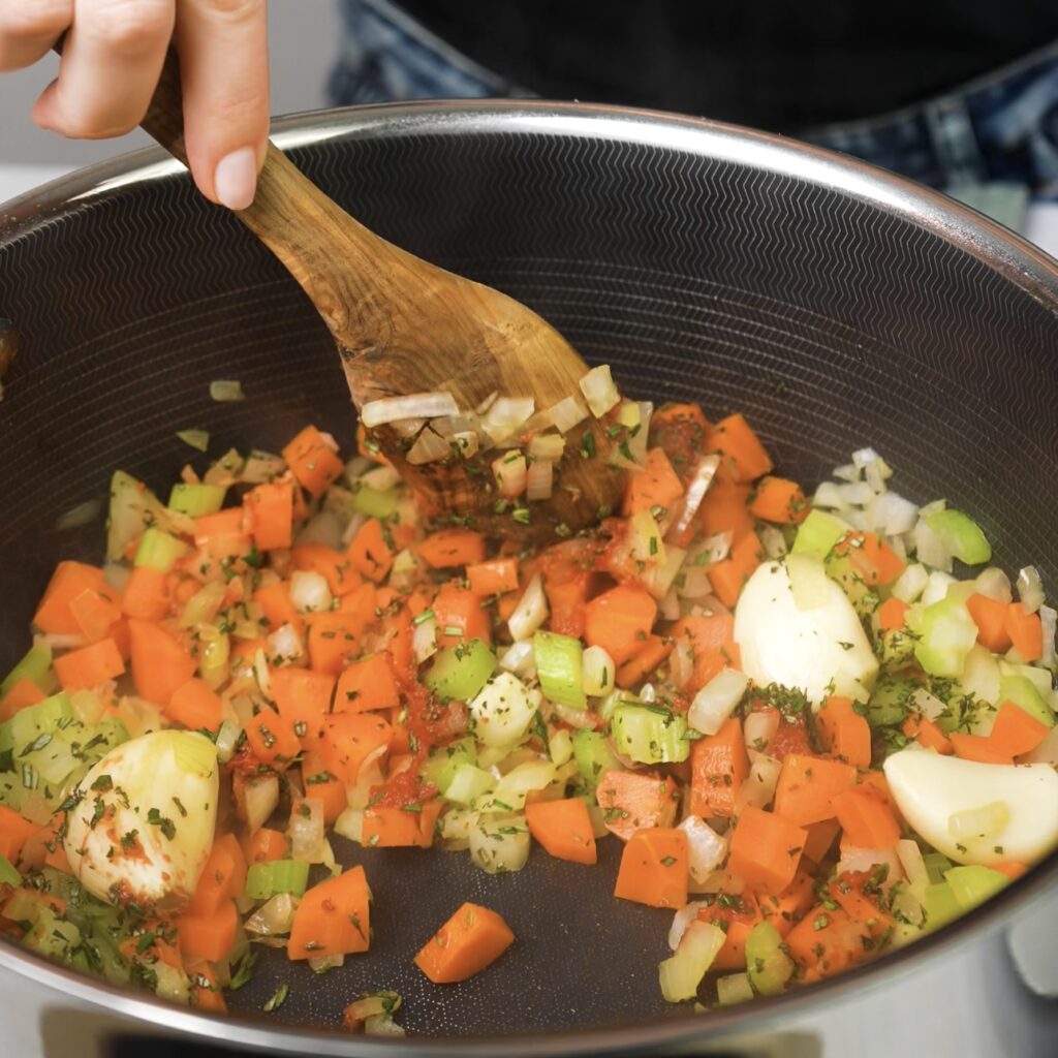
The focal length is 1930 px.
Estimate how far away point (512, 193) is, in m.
0.47
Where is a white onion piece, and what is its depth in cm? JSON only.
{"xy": [407, 408], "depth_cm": 43.2}
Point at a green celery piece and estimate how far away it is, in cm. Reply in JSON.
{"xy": [650, 735], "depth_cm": 43.4}
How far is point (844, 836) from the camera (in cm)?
41.9
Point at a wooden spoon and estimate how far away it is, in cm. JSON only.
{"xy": [422, 344], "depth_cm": 42.8}
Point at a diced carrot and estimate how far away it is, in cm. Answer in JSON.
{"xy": [465, 944], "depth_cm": 40.9}
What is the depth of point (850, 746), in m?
0.43
